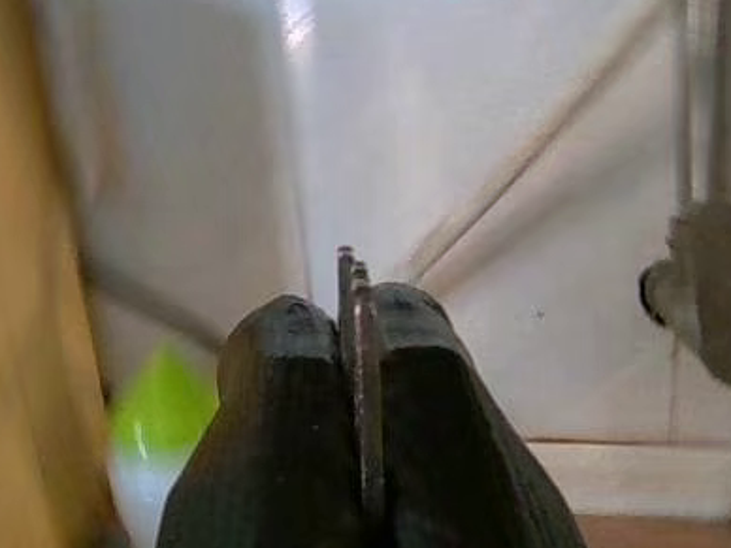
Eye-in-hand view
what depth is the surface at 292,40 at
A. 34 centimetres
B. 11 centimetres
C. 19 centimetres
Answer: A
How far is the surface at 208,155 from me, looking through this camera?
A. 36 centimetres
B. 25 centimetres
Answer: A
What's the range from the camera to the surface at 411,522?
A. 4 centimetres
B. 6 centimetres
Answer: B
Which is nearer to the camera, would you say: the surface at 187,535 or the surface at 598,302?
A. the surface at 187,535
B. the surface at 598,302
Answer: A
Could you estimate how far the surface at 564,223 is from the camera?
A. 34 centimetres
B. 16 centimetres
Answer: A
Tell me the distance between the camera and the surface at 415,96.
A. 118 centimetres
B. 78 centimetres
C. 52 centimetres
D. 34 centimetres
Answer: D
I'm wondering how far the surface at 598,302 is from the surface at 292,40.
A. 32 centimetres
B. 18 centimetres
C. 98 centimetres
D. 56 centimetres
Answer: B
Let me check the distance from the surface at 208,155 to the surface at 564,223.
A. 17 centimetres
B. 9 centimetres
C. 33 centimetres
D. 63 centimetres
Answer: A
